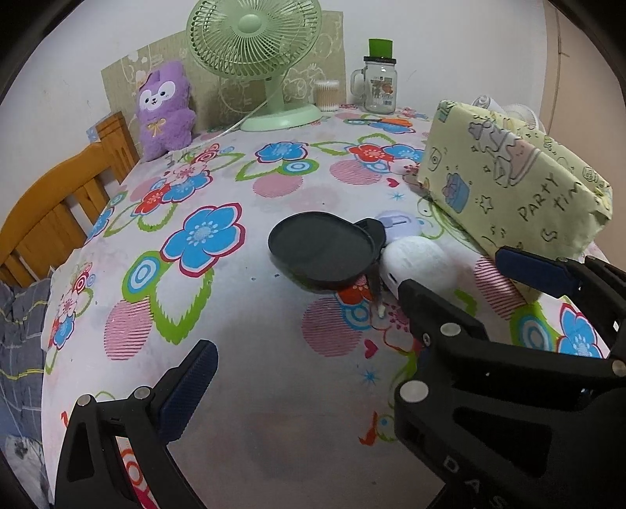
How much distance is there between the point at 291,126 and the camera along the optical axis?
37.9cm

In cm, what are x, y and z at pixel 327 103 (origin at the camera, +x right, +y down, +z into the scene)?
(2.6, -38.5, 44.8)

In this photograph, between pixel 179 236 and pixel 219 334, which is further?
pixel 179 236

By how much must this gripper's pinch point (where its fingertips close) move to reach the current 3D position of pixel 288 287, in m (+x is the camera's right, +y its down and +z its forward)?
(-0.018, -0.026, 0.024)

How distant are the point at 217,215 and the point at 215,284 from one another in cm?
8.5

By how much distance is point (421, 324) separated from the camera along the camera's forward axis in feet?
0.26

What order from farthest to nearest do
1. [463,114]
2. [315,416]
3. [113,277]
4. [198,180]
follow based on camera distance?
1. [198,180]
2. [113,277]
3. [463,114]
4. [315,416]

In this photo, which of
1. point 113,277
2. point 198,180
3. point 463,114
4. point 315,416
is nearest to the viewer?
point 315,416

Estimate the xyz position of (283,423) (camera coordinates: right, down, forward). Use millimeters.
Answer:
(-16, 74, 102)

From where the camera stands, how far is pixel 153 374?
0.12 meters

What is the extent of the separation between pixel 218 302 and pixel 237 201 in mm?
119

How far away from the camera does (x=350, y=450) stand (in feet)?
0.30

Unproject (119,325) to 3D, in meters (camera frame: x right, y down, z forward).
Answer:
(-0.155, 0.041, 0.139)

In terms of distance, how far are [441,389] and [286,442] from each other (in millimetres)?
84

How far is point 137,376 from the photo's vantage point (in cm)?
11.5

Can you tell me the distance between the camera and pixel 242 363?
0.403 feet

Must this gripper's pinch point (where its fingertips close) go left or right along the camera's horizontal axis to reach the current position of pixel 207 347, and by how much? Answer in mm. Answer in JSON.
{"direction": "left", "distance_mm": 49}

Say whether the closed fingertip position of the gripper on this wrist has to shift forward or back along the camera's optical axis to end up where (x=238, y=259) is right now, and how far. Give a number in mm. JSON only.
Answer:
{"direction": "forward", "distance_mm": 42}

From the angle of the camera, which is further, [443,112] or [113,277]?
[113,277]

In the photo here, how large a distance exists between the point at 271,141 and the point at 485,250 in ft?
1.08

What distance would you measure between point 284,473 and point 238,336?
0.08 meters

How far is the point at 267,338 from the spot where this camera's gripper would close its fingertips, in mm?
28

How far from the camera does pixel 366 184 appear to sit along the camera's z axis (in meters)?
0.23

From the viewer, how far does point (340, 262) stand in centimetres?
14.2

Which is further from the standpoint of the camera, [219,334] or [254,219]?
[254,219]

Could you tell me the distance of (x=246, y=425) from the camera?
101 millimetres

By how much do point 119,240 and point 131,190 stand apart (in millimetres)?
154
